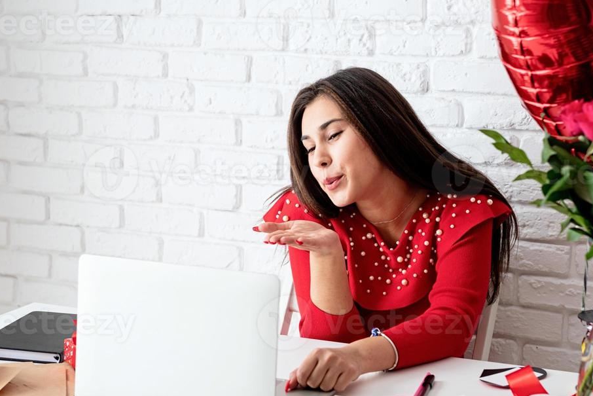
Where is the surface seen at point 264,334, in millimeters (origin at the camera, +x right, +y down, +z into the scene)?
(-42, 182, 1303)

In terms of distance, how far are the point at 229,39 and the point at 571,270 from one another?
992mm

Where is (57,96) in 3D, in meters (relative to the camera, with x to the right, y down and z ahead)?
(-0.65, -0.27, 2.66)

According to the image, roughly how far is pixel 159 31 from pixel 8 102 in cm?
53

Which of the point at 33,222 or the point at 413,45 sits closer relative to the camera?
the point at 413,45

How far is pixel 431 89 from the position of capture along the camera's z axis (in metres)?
2.21

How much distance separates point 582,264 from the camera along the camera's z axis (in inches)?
84.2

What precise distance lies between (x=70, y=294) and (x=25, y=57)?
67 centimetres

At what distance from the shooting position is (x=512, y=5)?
1.32 metres

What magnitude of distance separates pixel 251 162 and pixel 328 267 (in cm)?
56

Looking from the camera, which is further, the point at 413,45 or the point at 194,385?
the point at 413,45

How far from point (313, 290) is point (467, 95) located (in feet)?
1.88

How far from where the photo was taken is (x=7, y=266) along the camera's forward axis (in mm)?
2822

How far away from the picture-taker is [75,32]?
8.54 feet

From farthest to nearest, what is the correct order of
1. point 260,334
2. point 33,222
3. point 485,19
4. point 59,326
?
point 33,222
point 485,19
point 59,326
point 260,334

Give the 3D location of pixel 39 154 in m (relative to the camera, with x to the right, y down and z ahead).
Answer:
(-0.71, -0.12, 2.71)

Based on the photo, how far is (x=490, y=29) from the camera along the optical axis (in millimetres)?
2128

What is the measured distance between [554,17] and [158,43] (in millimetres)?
1407

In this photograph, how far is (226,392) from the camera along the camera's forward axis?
52.4 inches

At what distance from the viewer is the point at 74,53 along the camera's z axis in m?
2.61

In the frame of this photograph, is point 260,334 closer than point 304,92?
Yes

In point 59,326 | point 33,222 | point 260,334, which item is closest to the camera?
point 260,334

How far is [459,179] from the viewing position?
202cm
